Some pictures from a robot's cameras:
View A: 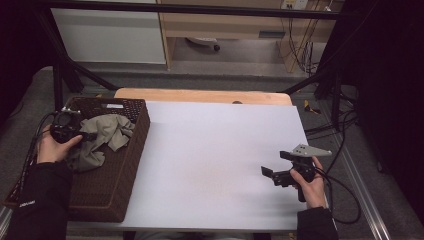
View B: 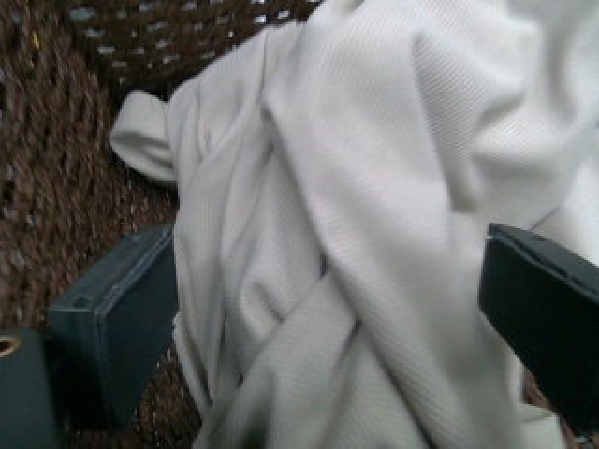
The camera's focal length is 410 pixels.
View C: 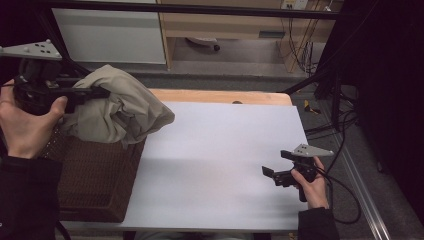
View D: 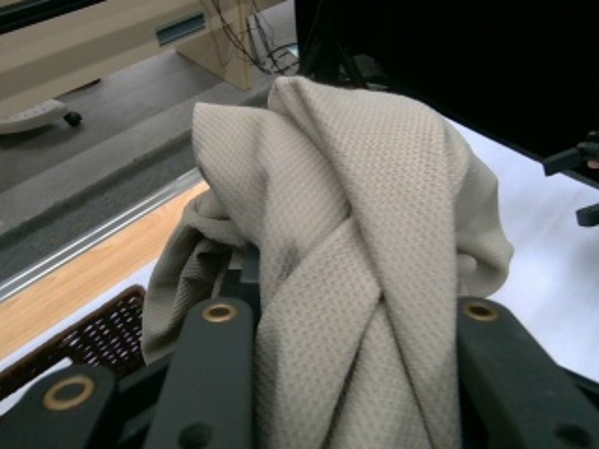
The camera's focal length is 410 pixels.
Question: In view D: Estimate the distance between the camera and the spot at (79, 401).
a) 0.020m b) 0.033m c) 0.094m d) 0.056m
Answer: d) 0.056m

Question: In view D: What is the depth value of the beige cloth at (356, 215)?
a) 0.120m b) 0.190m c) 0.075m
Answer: c) 0.075m

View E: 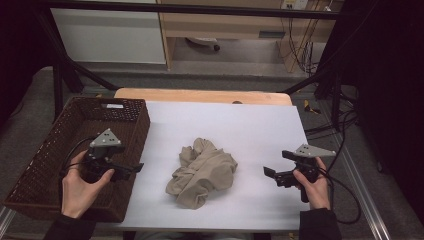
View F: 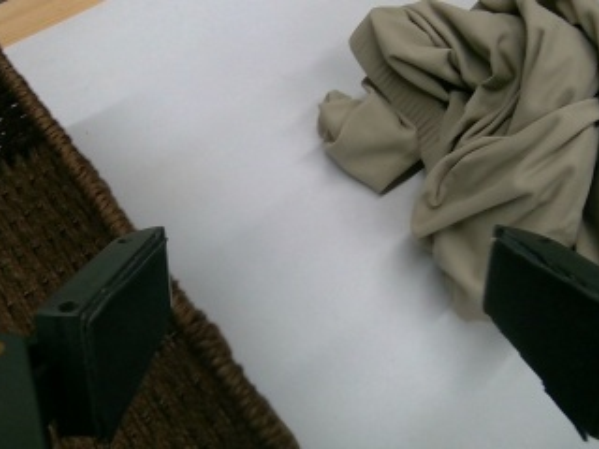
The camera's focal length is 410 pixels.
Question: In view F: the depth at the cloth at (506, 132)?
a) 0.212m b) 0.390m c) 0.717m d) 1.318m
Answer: a) 0.212m

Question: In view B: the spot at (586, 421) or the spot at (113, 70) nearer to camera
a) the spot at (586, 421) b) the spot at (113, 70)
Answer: a) the spot at (586, 421)

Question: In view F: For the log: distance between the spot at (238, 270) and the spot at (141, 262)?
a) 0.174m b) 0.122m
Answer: a) 0.174m

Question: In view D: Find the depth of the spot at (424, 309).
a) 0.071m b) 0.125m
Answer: a) 0.071m

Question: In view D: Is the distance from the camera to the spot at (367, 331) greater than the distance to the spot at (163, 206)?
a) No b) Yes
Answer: a) No

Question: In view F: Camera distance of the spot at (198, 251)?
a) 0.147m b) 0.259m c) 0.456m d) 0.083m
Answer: b) 0.259m

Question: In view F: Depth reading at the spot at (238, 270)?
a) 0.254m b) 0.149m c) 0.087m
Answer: a) 0.254m

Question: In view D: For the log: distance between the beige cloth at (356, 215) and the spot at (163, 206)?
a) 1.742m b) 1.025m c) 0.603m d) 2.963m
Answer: c) 0.603m

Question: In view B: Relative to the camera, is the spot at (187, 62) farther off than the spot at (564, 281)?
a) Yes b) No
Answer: a) Yes

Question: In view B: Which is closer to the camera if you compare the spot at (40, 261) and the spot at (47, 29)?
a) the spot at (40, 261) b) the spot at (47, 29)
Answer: a) the spot at (40, 261)

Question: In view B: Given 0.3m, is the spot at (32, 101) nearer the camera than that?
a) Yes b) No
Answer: a) Yes

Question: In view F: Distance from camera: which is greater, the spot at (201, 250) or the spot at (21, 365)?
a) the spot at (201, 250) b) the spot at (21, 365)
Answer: a) the spot at (201, 250)

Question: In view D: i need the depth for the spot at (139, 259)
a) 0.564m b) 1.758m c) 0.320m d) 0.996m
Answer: a) 0.564m

